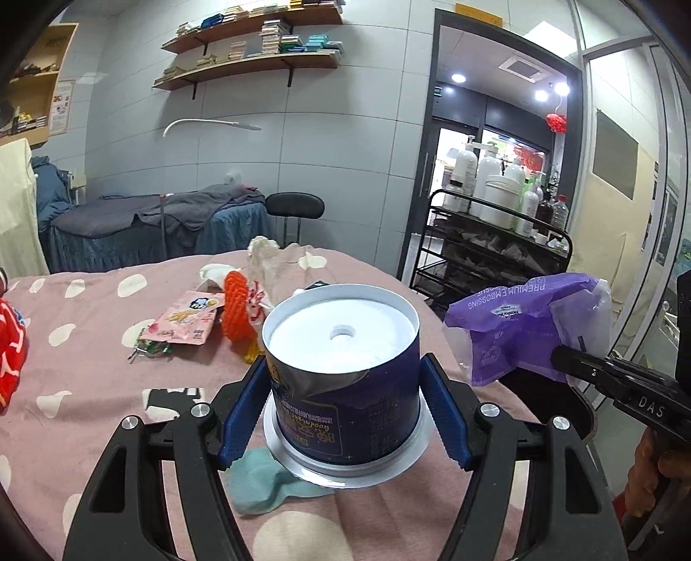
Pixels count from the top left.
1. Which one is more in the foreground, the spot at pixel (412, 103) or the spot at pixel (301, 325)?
The spot at pixel (301, 325)
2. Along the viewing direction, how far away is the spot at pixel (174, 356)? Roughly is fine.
~27 cm
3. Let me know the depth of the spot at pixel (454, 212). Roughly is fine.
~76 cm
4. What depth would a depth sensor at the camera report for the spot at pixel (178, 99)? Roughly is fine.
~116 cm
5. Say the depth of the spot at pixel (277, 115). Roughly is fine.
~119 cm
